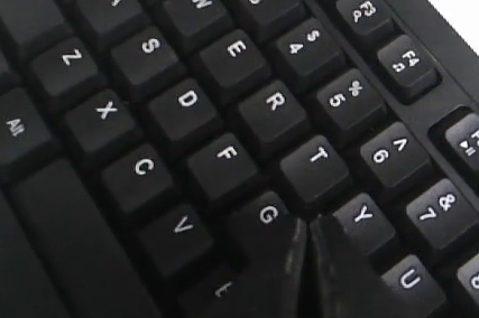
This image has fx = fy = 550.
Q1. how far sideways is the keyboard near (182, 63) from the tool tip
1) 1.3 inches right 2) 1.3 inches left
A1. 2)

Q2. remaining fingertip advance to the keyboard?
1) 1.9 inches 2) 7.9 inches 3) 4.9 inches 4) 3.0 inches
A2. 1)

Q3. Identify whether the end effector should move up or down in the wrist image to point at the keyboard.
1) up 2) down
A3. 1)

